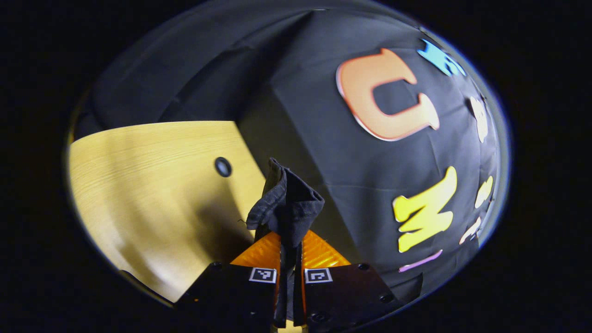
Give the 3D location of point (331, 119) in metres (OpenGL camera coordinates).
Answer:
(0.083, 0.133, -0.324)

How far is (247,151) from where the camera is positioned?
16.95 inches

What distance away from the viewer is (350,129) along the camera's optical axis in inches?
12.71

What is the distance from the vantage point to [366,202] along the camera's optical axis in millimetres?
367

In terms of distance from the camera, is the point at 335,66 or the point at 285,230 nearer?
the point at 285,230

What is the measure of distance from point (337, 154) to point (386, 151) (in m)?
0.13

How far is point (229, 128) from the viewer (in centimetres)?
40.2

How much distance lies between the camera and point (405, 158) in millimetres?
315

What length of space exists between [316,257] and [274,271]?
0.03m

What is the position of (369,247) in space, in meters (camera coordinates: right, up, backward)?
(0.256, -0.310, -0.406)

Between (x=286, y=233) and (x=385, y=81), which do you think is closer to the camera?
(x=286, y=233)

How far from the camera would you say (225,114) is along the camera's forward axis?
42.1 cm

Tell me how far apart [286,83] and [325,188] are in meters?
0.32

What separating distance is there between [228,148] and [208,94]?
237mm

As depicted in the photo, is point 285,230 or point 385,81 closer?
point 285,230

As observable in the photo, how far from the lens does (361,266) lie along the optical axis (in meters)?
0.06

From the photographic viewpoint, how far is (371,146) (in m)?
0.32

